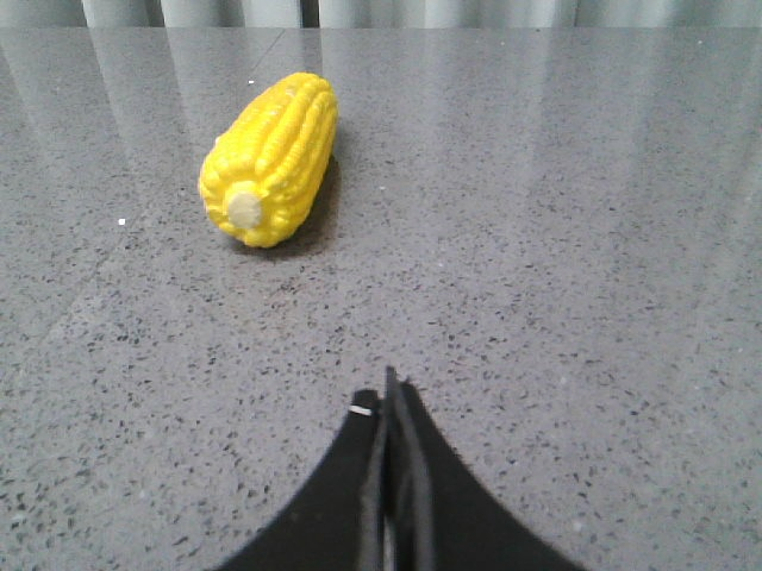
Give me the side offset to the corn, measured from the fingertips. Use a full sentence.
Answer: The side-to-side move that centers the gripper on the corn is 5.0 centimeters to the left.
Estimate how much forward motion is left before the fingertips draw level with the corn. Use a full sentence.
Answer: The axial distance from the jaws to the corn is 13.9 centimeters.
